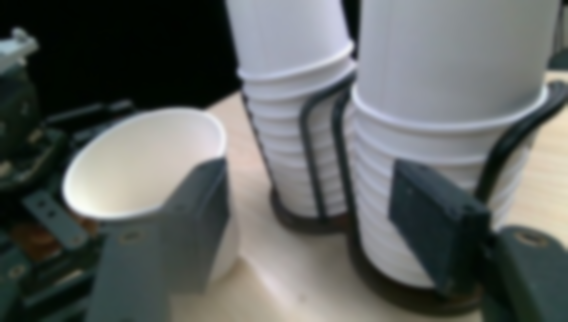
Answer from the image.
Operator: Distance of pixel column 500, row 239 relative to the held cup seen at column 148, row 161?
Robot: 20cm
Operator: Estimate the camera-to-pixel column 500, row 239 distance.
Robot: 6cm
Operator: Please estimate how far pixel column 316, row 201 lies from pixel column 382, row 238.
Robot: 7cm
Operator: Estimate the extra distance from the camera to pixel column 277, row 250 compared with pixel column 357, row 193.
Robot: 6cm
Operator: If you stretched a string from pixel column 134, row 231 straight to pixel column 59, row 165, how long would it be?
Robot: 14cm
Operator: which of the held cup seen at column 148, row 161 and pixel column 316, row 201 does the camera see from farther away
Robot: pixel column 316, row 201
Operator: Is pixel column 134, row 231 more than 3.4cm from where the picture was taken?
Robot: yes
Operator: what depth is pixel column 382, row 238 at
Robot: 18cm
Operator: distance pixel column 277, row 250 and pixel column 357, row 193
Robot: 10cm
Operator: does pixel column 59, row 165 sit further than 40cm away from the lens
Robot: no
